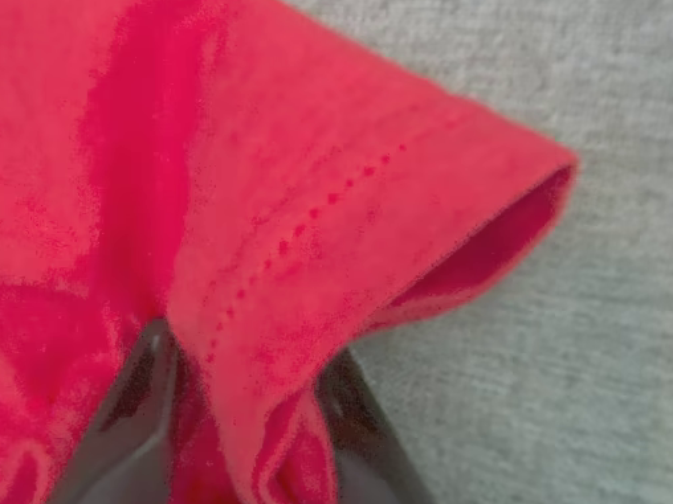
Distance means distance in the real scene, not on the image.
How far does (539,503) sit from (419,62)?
59 millimetres

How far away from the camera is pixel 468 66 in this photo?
0.09m

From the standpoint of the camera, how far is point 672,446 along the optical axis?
0.277ft

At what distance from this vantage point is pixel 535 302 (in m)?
0.09

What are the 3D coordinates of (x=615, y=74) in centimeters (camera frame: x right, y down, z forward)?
(3.2, -2.1, 8.4)

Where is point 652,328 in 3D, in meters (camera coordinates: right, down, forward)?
(0.036, 0.009, 0.084)

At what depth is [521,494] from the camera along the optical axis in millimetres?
89

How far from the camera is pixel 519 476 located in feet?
0.29

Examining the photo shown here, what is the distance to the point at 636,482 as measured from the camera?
0.281ft

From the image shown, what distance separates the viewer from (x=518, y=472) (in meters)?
0.09

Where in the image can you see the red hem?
(374, 187)

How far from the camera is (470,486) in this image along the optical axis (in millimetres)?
90
